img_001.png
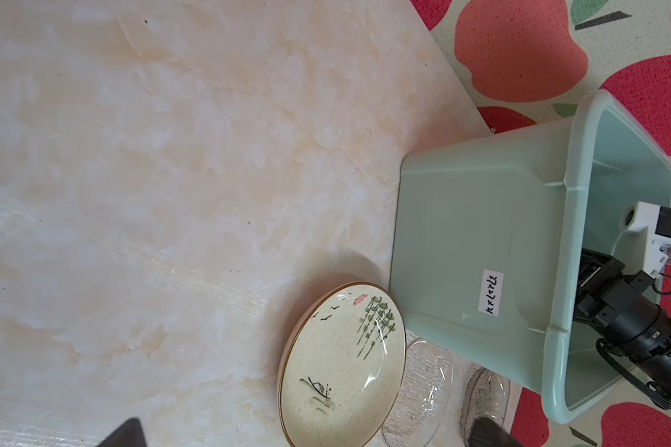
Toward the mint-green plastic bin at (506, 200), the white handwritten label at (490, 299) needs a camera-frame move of 1 centimetre to the right, 9 centimetres up and 1 centimetre back.
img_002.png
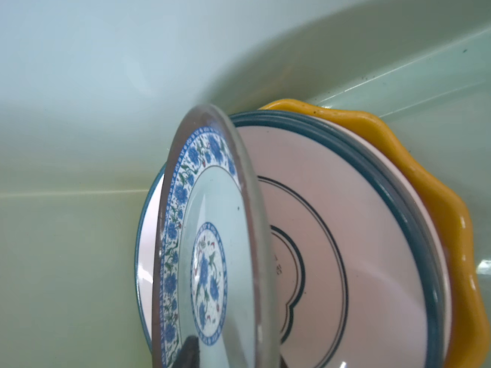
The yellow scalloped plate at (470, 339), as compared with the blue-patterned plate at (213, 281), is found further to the right in the image.
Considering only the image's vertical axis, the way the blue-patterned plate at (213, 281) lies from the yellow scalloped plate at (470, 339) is up.
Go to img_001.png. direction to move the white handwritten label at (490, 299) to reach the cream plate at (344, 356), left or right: left
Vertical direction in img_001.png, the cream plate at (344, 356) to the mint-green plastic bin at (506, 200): up.
